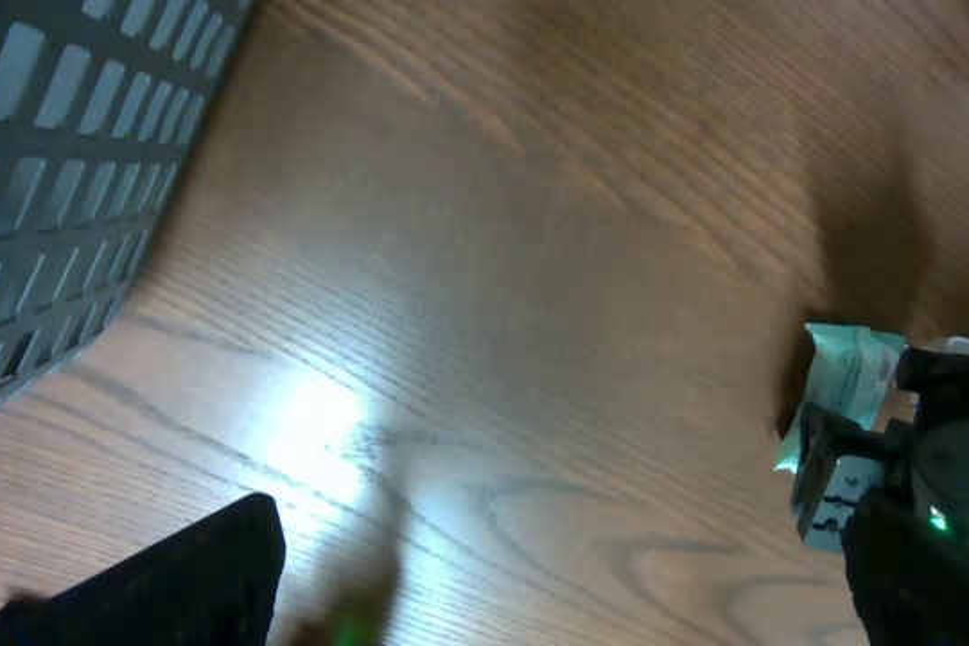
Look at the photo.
vertical offset, wrist-cam image, gripper line to the grey slotted basket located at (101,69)
(in mm) No need to be exact. Number only. Count up as positive.
64

Give the horizontal offset in the image from the fingertips to the grey slotted basket. (in mm) No need to be exact. Number only. Positive means right.
-151

how far do I still have to push forward to be even with the grey slotted basket
(in mm) No need to be exact. Number only.
138

